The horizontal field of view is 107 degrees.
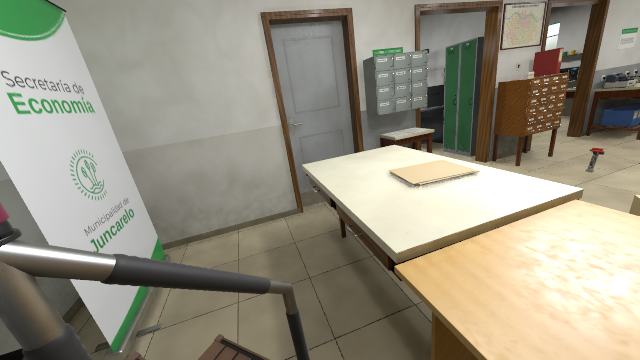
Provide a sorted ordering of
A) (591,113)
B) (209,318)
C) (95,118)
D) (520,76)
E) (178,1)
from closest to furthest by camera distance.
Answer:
1. (209,318)
2. (95,118)
3. (178,1)
4. (520,76)
5. (591,113)

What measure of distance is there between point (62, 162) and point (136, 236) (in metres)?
0.78

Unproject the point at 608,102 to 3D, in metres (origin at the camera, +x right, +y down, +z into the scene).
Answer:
(5.121, -1.376, 4.230)

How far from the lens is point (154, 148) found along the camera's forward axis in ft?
7.49

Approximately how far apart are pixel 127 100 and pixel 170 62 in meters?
0.51

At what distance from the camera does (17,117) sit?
1128mm

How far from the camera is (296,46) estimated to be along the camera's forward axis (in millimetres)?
2534

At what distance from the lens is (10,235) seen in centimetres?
22.8

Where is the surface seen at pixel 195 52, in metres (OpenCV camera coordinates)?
(-1.139, -1.166, 2.179)

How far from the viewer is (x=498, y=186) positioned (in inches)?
44.62

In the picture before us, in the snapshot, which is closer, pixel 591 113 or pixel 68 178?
pixel 68 178

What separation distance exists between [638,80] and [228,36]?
641.4 centimetres

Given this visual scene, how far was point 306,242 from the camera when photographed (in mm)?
2309

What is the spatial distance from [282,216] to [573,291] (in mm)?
2528

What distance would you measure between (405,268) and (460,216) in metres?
0.36

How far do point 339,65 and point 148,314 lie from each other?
2.89 metres

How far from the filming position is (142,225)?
2.02m

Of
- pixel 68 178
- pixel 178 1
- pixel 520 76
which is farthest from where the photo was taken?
pixel 520 76

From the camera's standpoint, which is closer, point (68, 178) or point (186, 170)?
point (68, 178)

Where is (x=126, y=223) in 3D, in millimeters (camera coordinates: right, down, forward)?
(-1457, 328, 1794)

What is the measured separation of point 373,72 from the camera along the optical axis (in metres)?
2.53

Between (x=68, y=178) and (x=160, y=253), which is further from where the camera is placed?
(x=160, y=253)

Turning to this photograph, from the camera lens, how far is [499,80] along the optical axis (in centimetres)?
334.6
